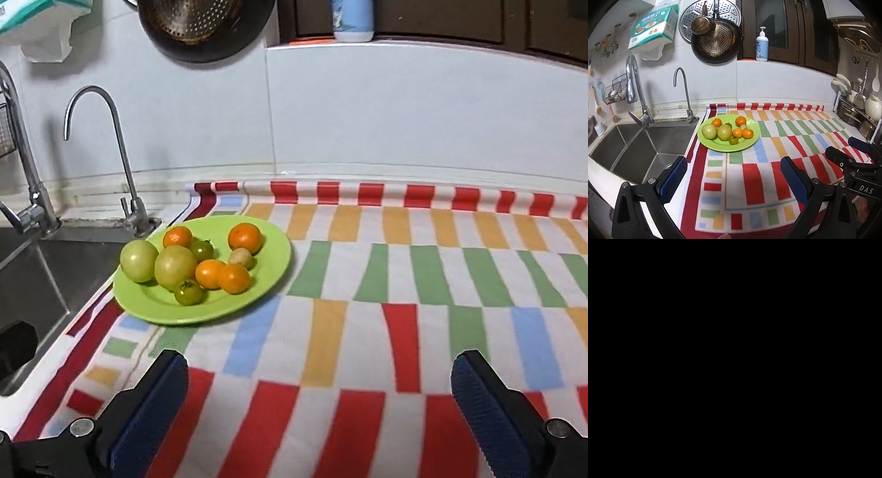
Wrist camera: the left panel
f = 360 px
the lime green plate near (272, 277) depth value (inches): 14.7
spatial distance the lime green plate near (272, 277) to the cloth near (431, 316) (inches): 6.6
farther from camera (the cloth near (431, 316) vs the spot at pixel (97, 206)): spot at pixel (97, 206)
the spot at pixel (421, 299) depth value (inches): 13.7
